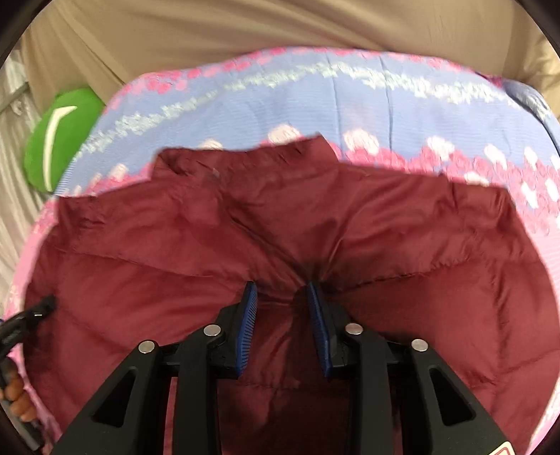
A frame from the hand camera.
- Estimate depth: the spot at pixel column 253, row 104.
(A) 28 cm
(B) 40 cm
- A
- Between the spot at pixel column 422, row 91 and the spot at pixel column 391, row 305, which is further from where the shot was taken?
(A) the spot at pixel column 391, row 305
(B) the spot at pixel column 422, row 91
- B
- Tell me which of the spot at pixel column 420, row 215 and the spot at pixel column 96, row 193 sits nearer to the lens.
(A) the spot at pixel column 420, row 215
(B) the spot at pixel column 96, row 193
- A
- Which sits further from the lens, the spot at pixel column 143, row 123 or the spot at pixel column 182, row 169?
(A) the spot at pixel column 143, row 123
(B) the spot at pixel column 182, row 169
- A
